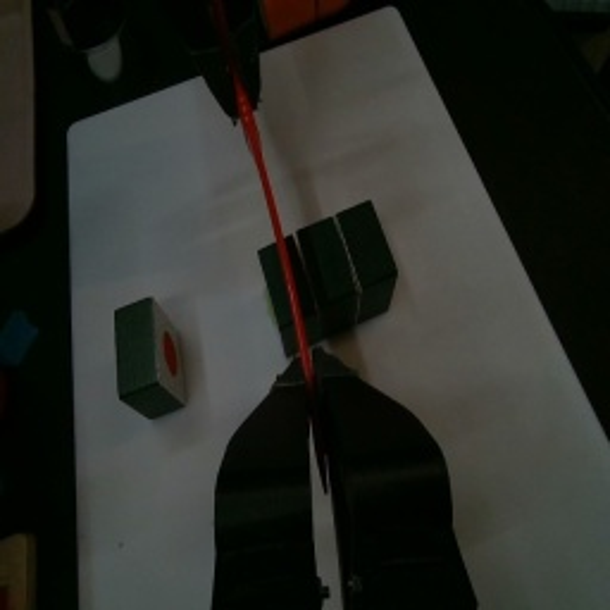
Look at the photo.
Query: dist the spot at (349, 289) to the spot at (191, 134) in mm?
Result: 169
Query: In this picture, how far from the camera is the spot at (191, 134) in mm?
Result: 273
Query: Tell me: the spot at (315, 296) or the spot at (67, 406), which is nearer the camera?
Result: spot at (315, 296)
